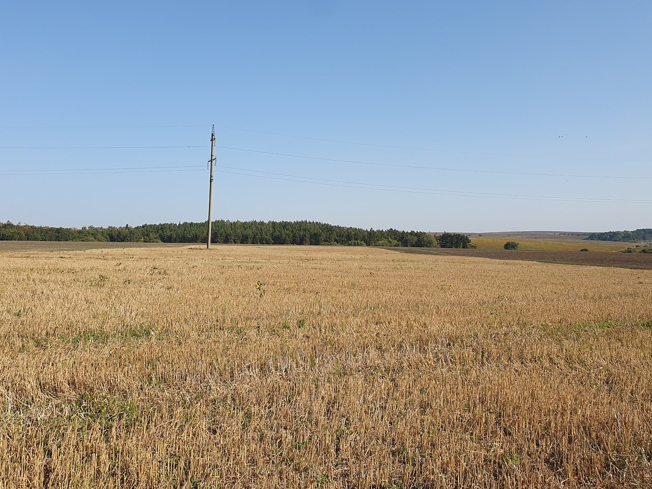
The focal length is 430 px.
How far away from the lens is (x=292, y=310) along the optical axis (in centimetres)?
1313

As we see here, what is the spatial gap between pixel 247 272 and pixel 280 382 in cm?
1912

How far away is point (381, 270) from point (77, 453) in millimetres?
27592

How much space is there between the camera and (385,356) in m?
8.28

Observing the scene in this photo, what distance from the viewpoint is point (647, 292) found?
20297 mm

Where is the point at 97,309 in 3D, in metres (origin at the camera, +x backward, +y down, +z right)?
(-12.00, 1.83, -6.32)

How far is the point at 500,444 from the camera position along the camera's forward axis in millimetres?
4787

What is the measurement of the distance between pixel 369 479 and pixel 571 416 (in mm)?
3167

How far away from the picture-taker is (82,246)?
208 feet

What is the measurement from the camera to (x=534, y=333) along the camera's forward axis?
10720mm

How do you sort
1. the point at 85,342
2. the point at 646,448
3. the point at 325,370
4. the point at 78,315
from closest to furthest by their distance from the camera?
the point at 646,448 < the point at 325,370 < the point at 85,342 < the point at 78,315

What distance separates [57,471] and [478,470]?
404 centimetres

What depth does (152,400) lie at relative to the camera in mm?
5856

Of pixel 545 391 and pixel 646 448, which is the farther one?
pixel 545 391

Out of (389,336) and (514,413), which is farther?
(389,336)

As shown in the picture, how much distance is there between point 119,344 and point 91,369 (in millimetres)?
1801

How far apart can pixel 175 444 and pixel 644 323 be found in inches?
537

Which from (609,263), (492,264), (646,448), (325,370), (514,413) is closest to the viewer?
(646,448)

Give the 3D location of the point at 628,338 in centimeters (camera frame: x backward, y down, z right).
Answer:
(-1026, 232, 738)

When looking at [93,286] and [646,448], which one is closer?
[646,448]

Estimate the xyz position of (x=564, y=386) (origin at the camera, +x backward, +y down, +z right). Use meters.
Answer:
(-6.55, 2.23, 3.72)

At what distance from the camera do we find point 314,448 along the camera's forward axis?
4543 mm

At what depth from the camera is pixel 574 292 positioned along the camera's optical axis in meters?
19.8
